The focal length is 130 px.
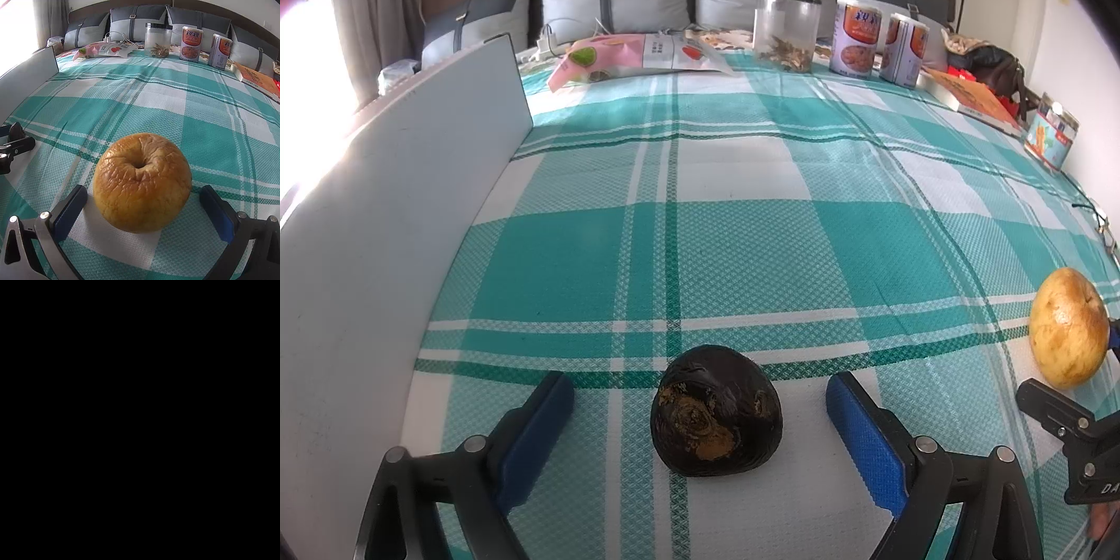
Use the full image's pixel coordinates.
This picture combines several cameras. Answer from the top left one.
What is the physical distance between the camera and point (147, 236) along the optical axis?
82mm

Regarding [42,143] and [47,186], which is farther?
[42,143]

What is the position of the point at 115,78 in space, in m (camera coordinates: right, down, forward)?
(-0.050, -0.126, 0.247)

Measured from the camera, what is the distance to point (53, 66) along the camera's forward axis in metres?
0.299

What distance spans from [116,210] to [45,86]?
1.181 feet

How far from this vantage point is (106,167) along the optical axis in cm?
7.2

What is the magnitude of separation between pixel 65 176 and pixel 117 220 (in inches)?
3.21

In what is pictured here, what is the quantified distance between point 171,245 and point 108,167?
3.05 inches

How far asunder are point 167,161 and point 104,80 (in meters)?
0.233

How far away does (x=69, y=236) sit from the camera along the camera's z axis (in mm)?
77

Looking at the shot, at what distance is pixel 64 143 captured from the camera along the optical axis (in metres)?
0.140

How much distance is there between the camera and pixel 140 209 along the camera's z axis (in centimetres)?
5.9

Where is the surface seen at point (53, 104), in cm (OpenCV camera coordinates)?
(-15.8, -6.7, 20.0)

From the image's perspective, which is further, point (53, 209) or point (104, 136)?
point (104, 136)

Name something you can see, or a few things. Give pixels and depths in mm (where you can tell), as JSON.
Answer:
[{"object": "orange book", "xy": [257, 80]}, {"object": "pink snack bag", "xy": [102, 50], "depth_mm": 349}, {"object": "clear jar", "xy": [158, 40]}, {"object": "wrinkled yellow-orange apple", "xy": [141, 182], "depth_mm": 64}]

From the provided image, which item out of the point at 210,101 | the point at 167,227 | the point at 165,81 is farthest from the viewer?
the point at 165,81

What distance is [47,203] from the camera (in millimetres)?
94

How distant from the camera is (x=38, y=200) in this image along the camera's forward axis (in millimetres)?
94
